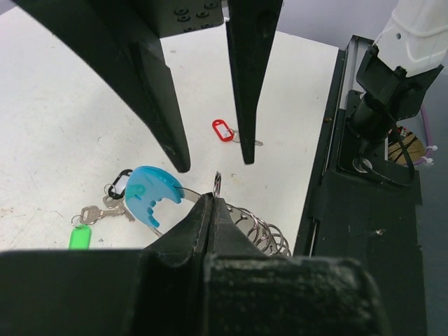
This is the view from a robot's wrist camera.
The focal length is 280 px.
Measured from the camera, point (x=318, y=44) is 613 mm away.
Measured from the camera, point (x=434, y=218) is 381 mm away.
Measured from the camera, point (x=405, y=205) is 390 mm away.
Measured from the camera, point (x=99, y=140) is 413 mm away.
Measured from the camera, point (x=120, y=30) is 96 mm away.
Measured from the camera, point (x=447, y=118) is 506 mm away.
